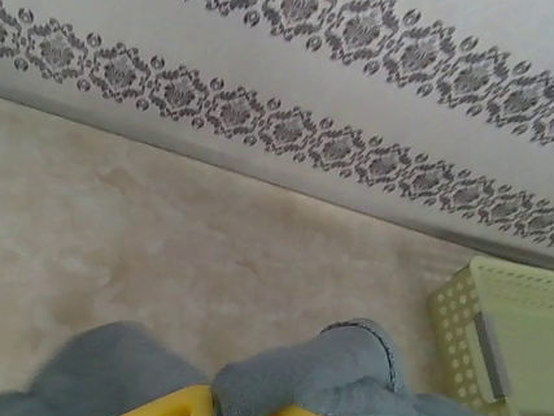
Checking: how far is the point at (533,290) from the patterned wall at (331,31)? Answer: 0.398m
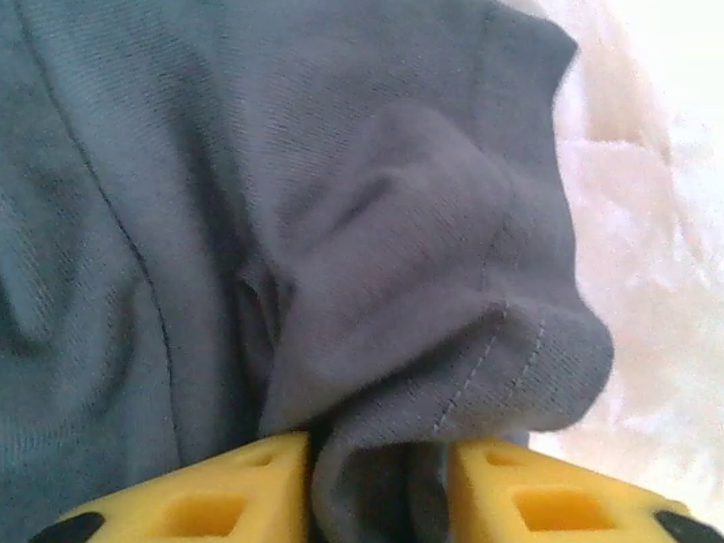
Checking: how far is the point at (558,86) from the t-shirt at (351,198)? Answer: 0.061m
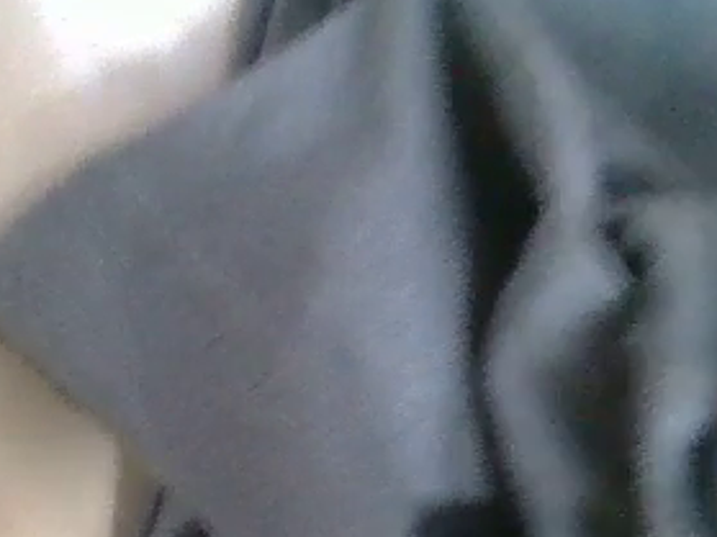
Checking: how far is the point at (402,432) from the t-shirt at (494,301)? Answer: 0.022m
